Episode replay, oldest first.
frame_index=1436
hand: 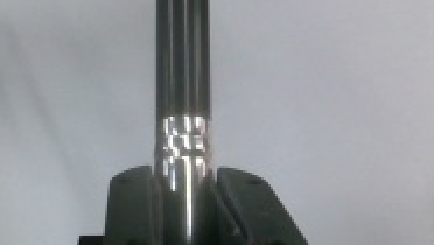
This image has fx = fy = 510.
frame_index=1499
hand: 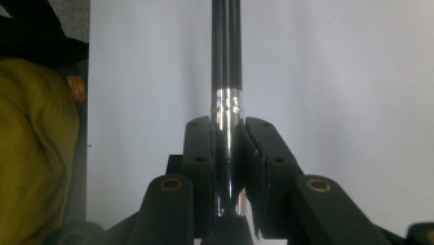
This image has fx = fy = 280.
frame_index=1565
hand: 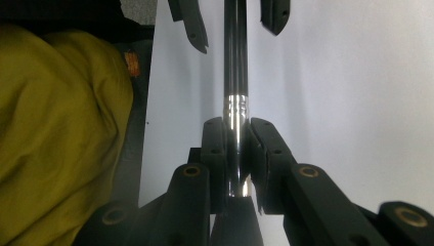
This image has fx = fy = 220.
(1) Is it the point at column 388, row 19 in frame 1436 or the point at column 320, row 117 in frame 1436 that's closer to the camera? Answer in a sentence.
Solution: Between the point at column 388, row 19 in frame 1436 and the point at column 320, row 117 in frame 1436, the one closer to the camera is the point at column 320, row 117 in frame 1436.
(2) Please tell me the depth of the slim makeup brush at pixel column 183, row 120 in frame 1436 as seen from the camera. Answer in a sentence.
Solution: Along the camera's viewing axis, the slim makeup brush at pixel column 183, row 120 in frame 1436 is 0.091 metres out.
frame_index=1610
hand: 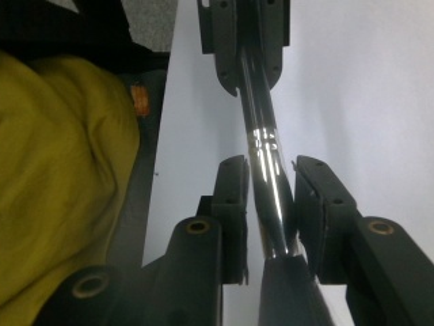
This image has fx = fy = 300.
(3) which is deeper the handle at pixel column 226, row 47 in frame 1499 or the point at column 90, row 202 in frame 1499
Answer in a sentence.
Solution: Between the handle at pixel column 226, row 47 in frame 1499 and the point at column 90, row 202 in frame 1499, the greater distance from the camera belongs to the point at column 90, row 202 in frame 1499.
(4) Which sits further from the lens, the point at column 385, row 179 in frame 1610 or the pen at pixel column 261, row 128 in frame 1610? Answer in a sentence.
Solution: Of the pair the pen at pixel column 261, row 128 in frame 1610 and the point at column 385, row 179 in frame 1610, the one farther out is the point at column 385, row 179 in frame 1610.
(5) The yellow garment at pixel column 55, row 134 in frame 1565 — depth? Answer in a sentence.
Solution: The distance from the camera to the yellow garment at pixel column 55, row 134 in frame 1565 is 0.237 metres.
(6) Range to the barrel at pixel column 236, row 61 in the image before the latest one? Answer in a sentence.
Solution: Seen from the camera, the barrel at pixel column 236, row 61 in the image before the latest one lies at a depth of 0.092 metres.
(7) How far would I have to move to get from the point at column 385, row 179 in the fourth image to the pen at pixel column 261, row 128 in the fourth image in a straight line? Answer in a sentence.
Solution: The point at column 385, row 179 in the fourth image and the pen at pixel column 261, row 128 in the fourth image are 0.116 metres apart.
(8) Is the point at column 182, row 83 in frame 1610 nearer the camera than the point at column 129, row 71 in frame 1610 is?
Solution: yes
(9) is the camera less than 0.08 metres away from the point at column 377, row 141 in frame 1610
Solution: no
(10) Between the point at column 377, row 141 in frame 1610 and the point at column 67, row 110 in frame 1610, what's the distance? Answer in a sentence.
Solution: The straight-line distance between the point at column 377, row 141 in frame 1610 and the point at column 67, row 110 in frame 1610 is 0.274 metres.
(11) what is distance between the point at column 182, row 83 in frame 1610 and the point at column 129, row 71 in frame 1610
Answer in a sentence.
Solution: The 3D distance between the point at column 182, row 83 in frame 1610 and the point at column 129, row 71 in frame 1610 comes to 0.201 metres.
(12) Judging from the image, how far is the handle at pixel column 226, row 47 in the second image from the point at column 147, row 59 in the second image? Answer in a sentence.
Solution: The Euclidean distance from the handle at pixel column 226, row 47 in the second image to the point at column 147, row 59 in the second image measures 0.144 metres.
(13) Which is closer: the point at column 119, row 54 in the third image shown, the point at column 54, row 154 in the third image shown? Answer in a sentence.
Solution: Comparing the point at column 119, row 54 in the third image shown with the point at column 54, row 154 in the third image shown, the nearer to the camera is the point at column 54, row 154 in the third image shown.
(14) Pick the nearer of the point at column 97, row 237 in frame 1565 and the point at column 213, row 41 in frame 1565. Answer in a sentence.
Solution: Out of the point at column 97, row 237 in frame 1565 and the point at column 213, row 41 in frame 1565, closest to the camera is the point at column 97, row 237 in frame 1565.
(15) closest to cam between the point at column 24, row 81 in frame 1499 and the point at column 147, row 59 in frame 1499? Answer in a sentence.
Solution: Between the point at column 24, row 81 in frame 1499 and the point at column 147, row 59 in frame 1499, the one closer to the camera is the point at column 147, row 59 in frame 1499.
